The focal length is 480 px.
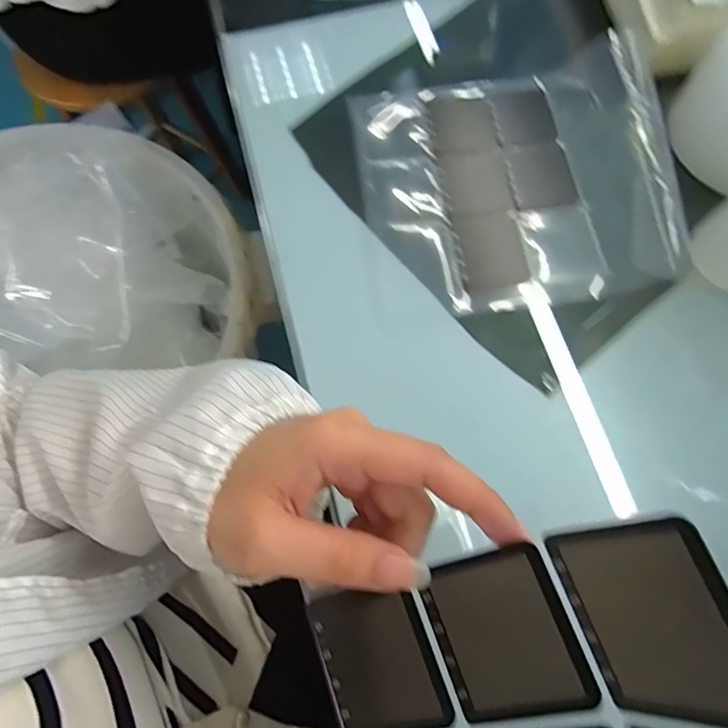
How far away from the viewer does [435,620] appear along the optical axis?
0.595ft

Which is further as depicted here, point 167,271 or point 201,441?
point 167,271

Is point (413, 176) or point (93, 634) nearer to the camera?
point (93, 634)

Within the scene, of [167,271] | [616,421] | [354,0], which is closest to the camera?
[354,0]

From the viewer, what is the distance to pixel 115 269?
1.923 ft

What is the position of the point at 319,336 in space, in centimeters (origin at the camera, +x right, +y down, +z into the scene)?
(-3.2, -2.0, 34.2)

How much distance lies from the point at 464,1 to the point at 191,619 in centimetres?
56.6

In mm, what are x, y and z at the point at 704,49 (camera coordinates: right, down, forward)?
(254, -235, 355)

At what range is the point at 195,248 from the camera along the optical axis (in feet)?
2.396

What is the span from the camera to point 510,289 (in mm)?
342

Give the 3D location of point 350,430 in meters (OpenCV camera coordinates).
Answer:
(-0.005, 0.026, 0.182)

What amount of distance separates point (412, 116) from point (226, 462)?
0.304 meters

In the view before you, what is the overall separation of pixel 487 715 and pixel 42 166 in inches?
27.38

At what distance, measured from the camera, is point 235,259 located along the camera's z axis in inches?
22.43

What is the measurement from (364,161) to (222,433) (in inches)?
9.97

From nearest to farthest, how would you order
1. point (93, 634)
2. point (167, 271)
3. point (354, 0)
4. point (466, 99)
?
point (93, 634)
point (466, 99)
point (354, 0)
point (167, 271)

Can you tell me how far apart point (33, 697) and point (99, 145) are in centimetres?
57.0

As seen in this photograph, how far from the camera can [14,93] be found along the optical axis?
1.555m

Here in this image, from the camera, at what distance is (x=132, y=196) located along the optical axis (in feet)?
1.939

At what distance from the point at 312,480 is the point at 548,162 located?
319 mm

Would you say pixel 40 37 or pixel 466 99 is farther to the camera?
pixel 40 37

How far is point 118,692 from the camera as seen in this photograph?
237 millimetres

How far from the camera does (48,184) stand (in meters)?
0.578
